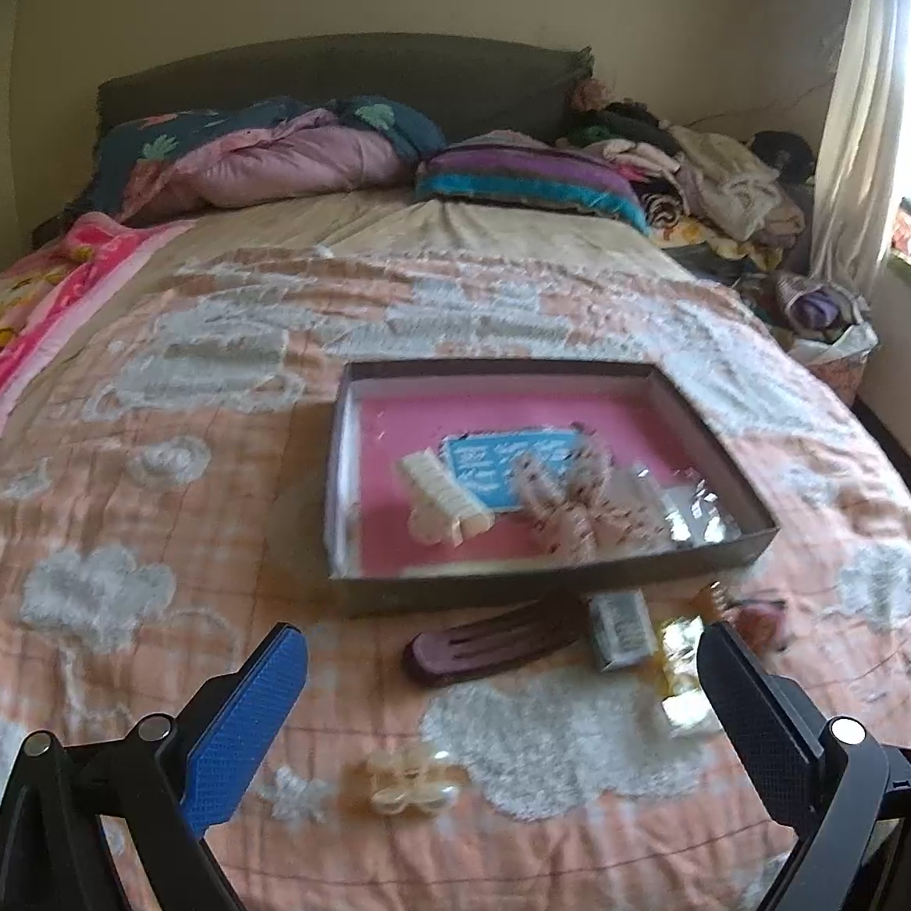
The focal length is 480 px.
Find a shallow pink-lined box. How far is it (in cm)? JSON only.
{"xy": [397, 407], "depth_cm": 40.9}
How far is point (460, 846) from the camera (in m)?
0.189
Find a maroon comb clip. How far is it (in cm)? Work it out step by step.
Position in the image: (501, 642)
Edges: (489, 617), (504, 670)
Span in pixels = sqrt((504 - 489)^2 + (670 - 617)^2) = 55 px
Physical span: about 3.1 cm
Distance from the camera = focal length * physical span / span in pixels = 480 * 3.1 / 55 = 27.1 cm
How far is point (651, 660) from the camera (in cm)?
27.2
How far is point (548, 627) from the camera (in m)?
0.269
